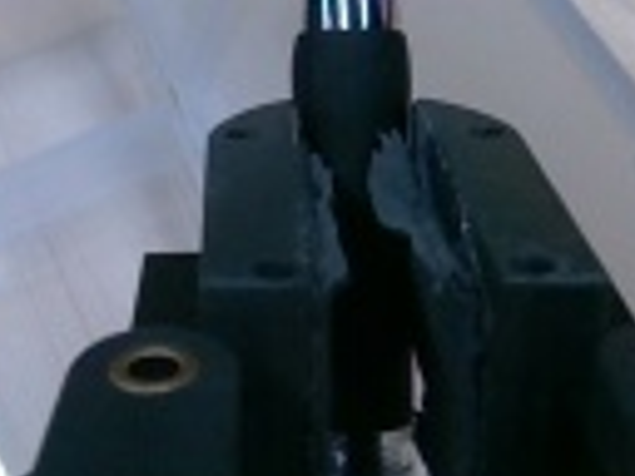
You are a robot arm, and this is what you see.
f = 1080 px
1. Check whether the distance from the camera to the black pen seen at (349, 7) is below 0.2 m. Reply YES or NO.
YES
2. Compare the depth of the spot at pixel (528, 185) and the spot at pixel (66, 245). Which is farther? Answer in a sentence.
Seen from the camera, of the spot at pixel (528, 185) and the spot at pixel (66, 245) the further one is the spot at pixel (66, 245).
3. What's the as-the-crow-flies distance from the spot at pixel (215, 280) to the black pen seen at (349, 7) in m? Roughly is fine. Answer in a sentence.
distance from the spot at pixel (215, 280) to the black pen seen at (349, 7) is roughly 0.04 m
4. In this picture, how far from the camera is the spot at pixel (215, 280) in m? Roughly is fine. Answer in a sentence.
From the viewpoint of this photo, the spot at pixel (215, 280) is 0.07 m away.
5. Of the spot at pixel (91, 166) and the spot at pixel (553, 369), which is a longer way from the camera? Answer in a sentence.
Given the spot at pixel (91, 166) and the spot at pixel (553, 369), the farther one from the lens is the spot at pixel (91, 166).
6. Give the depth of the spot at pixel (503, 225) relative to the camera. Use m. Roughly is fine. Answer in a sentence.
Seen from the camera, the spot at pixel (503, 225) lies at a depth of 0.08 m.
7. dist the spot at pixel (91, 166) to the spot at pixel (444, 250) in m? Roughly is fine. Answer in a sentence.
The spot at pixel (91, 166) and the spot at pixel (444, 250) sit about 0.13 m from each other.
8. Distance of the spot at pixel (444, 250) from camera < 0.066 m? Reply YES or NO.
NO
